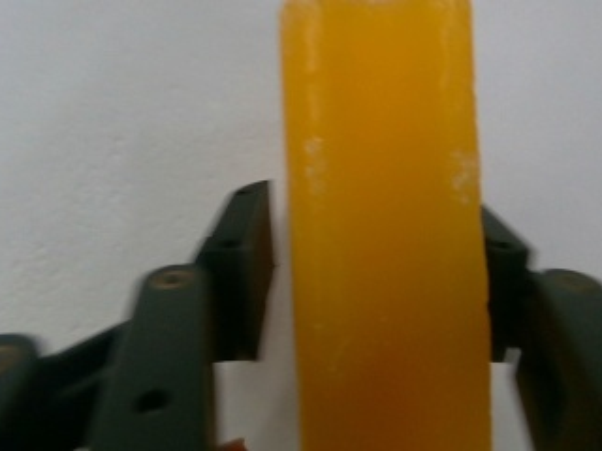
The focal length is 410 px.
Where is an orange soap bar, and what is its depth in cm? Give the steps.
Pixel: (386, 230)
Endpoints: (290, 229), (478, 221)
Size in pixels = sqrt((478 - 290)^2 + (229 - 221)^2) = 188 px
Physical size ≈ 3.5 cm
Depth = focal length * physical size / size in pixels = 410 * 3.5 / 188 = 7.6 cm
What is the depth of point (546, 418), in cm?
7.0
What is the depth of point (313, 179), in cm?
7.4
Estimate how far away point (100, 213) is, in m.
0.128
